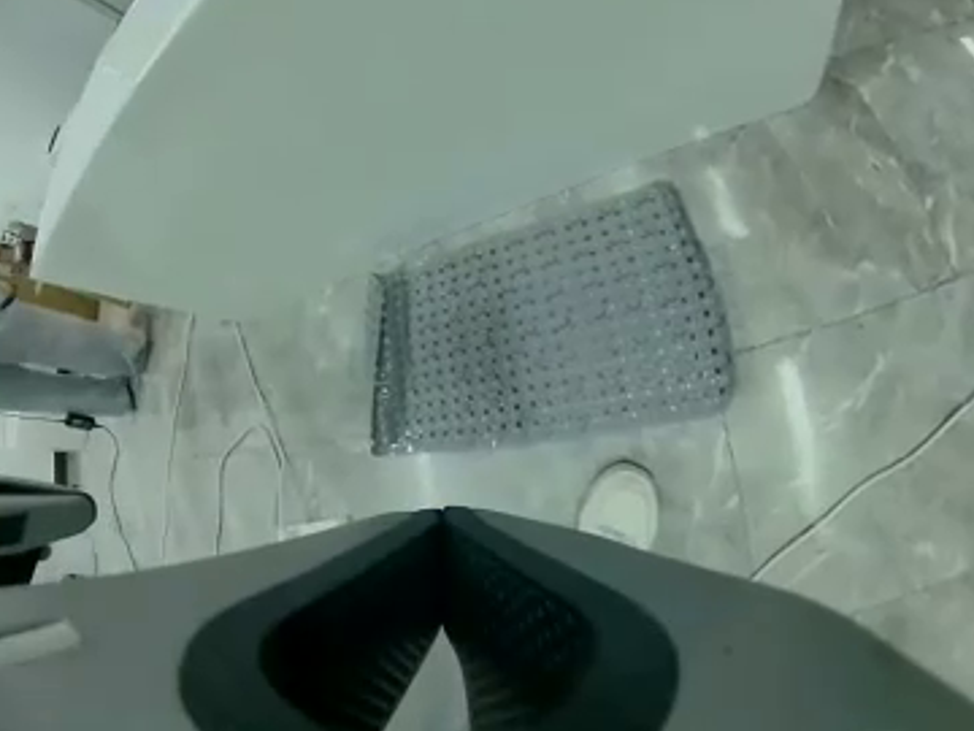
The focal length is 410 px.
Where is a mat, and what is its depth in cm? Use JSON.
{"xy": [553, 315], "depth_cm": 64.4}
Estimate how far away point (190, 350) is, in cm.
122.0
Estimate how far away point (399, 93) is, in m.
0.440
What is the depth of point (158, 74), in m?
0.337
